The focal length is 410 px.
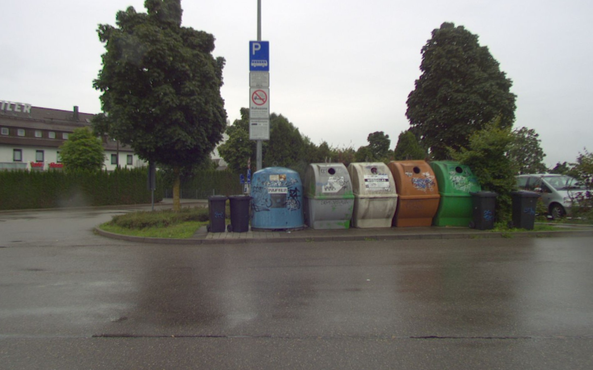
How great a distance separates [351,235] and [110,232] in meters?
6.48

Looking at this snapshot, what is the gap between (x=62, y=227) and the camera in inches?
546

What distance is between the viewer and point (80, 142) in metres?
34.0

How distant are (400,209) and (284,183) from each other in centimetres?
305

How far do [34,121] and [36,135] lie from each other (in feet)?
9.89

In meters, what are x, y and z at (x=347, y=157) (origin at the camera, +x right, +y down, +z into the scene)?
(1.54, -0.82, 12.73)

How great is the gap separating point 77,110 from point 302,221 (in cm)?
5902

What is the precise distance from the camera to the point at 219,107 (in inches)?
549

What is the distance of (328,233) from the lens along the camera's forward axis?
1029cm

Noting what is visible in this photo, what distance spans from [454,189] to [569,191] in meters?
4.78

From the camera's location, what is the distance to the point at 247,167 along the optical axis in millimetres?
26412

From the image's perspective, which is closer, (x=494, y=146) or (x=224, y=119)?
(x=494, y=146)

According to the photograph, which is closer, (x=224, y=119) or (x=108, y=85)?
(x=108, y=85)

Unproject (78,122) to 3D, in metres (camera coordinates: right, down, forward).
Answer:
(-32.40, -8.94, 58.42)

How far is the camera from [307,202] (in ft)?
37.0

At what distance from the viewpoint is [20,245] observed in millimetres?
9454

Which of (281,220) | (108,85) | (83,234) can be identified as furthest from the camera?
(108,85)

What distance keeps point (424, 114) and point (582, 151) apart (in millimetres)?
4973

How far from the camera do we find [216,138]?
45.4ft

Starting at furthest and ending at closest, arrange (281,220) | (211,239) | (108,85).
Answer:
(108,85), (281,220), (211,239)

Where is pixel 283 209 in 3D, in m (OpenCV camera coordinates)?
(-0.32, 0.60, 10.32)

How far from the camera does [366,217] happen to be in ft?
34.9

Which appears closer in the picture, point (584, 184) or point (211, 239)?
point (211, 239)
